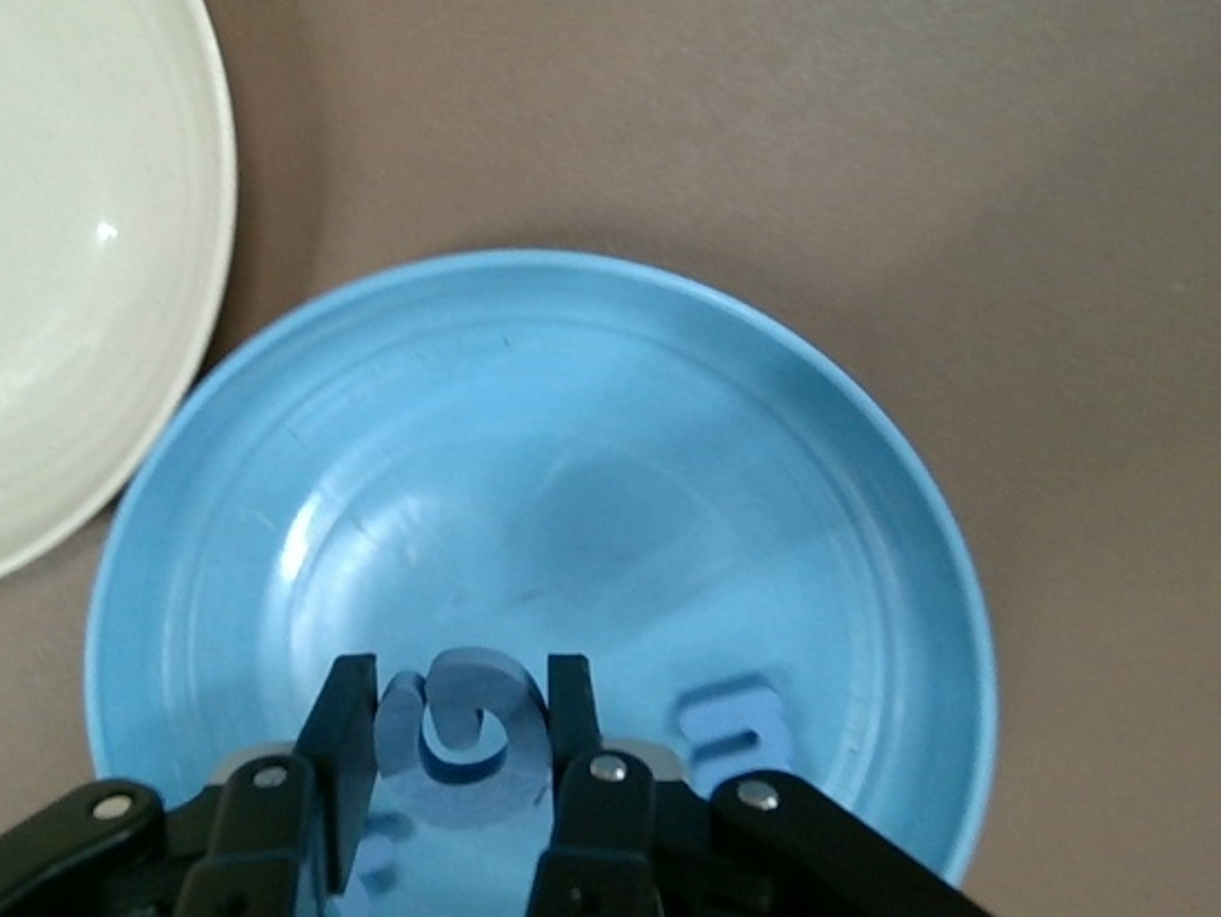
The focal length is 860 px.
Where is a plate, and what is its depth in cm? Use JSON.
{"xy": [527, 456], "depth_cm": 20.5}
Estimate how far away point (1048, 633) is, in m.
0.20
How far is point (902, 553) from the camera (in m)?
0.19
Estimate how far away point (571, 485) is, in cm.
20.5
